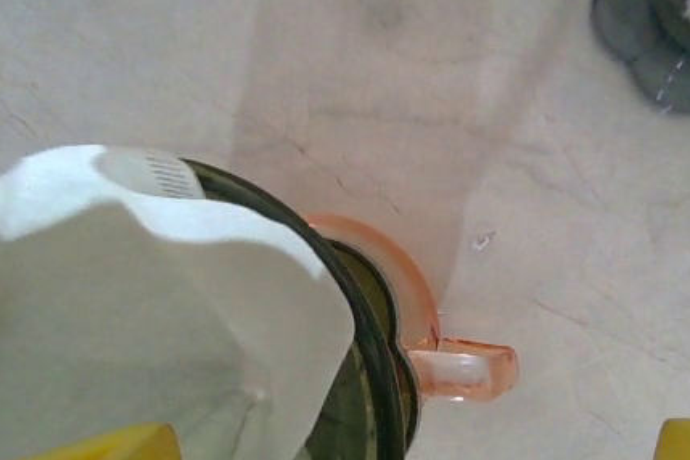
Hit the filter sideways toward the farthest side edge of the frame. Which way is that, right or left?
right
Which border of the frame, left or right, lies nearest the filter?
left
